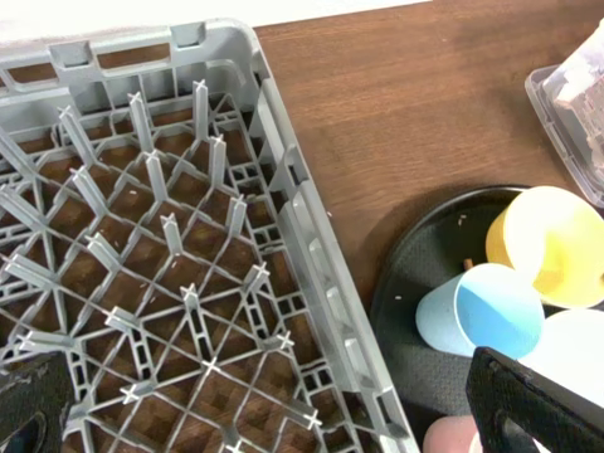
[request] How much distance separates the camera from the small yellow bowl (millimetres)? Leave out the unit.
[reply] 453
[request] In this picture, how far from the camera is point (239, 45) (millimetres)? Leave out the unit.
[reply] 359
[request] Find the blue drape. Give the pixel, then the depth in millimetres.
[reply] blue drape not found
[request] For this image, determine the depth of point (139, 273). [millimetres] Leave out the unit.
[reply] 352
